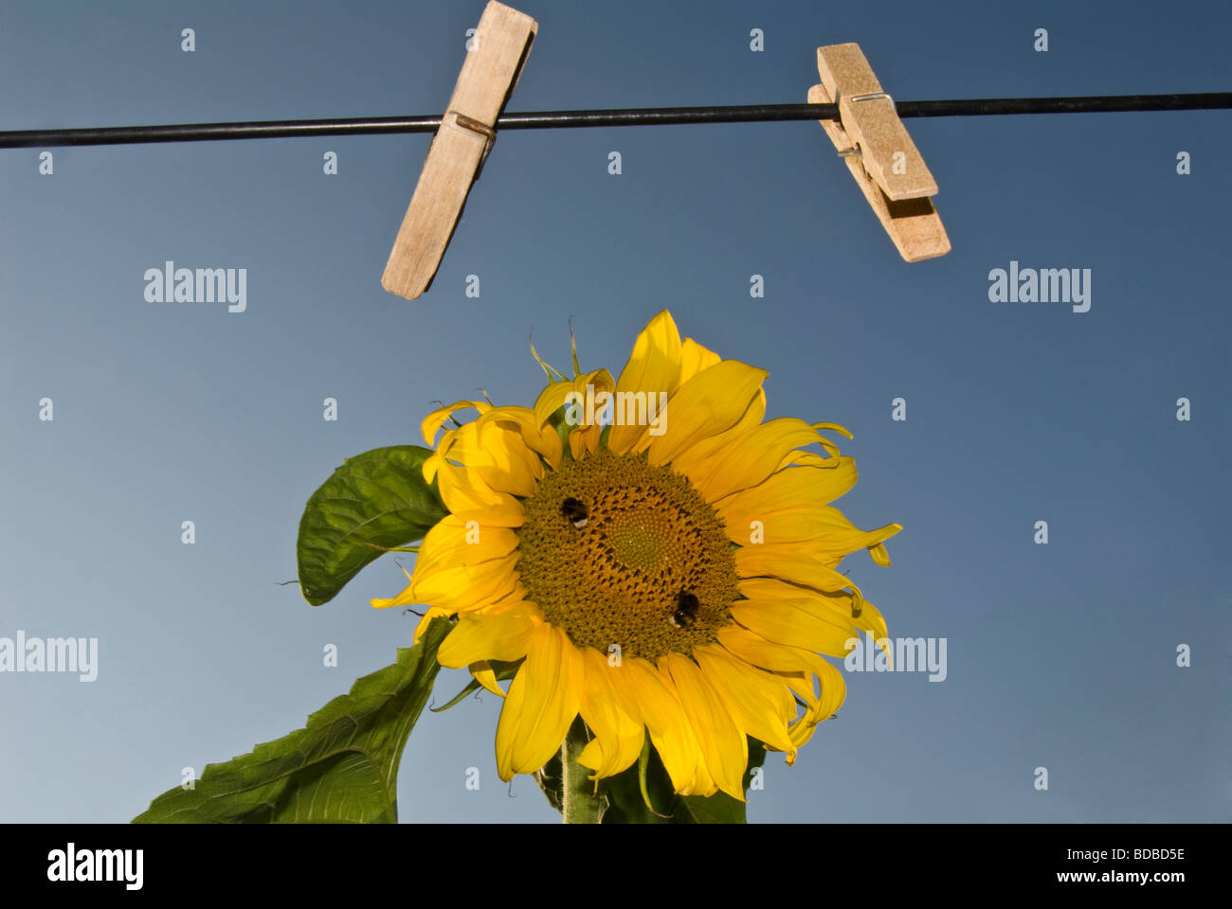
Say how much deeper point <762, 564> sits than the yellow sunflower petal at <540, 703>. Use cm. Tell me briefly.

6.0cm more distance.

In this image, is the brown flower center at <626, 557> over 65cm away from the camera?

No.

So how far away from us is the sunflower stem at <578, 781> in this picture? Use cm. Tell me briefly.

Close to 35.9cm.

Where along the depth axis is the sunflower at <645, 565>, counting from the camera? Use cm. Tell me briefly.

It's about 36.9cm away.

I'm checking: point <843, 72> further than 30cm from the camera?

Yes.

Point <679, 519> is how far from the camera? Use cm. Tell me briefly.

Roughly 39.2cm from the viewpoint.

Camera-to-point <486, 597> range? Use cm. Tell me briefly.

35.0cm from the camera.

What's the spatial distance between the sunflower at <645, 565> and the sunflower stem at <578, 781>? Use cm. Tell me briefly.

They're about 6.9cm apart.

